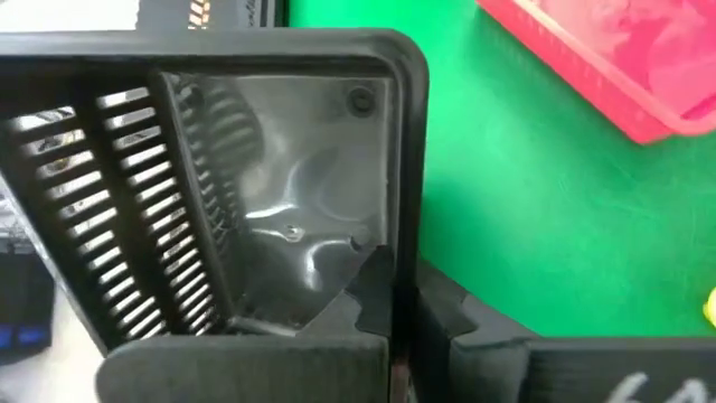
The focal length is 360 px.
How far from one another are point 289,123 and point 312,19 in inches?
7.45

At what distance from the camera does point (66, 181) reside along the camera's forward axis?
0.114 m

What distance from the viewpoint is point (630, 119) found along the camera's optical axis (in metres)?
0.147

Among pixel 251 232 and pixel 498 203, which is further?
pixel 498 203

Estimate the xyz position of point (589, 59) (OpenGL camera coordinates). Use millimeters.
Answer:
(91, 58, -143)

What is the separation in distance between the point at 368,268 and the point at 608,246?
0.139 meters

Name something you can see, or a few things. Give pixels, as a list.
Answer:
- black plastic mesh basket [280, 202]

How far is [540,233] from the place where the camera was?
18.2 centimetres

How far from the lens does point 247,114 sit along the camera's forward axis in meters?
0.134

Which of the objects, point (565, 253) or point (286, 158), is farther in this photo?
point (565, 253)

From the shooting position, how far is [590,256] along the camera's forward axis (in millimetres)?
171

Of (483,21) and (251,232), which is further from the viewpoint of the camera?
(483,21)

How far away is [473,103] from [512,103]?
2.2cm

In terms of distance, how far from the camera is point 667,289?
0.512ft

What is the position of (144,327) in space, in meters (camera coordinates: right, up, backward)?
(-0.089, -0.050, -0.147)

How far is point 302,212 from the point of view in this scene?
15.1 cm

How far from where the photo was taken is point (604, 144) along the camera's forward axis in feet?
0.583

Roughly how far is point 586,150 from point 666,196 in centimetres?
3.9
